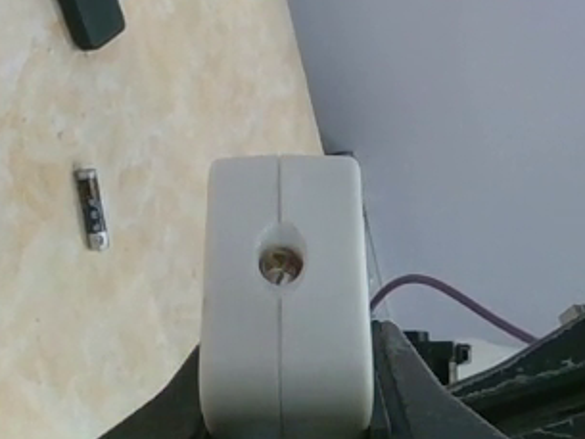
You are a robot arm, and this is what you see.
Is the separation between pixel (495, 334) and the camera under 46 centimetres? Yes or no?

no

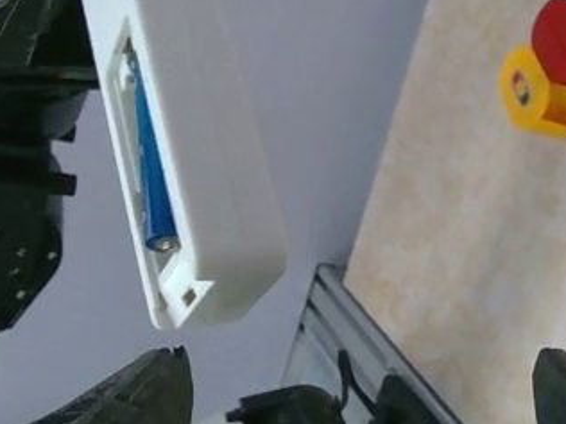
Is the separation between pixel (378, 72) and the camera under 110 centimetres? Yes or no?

yes

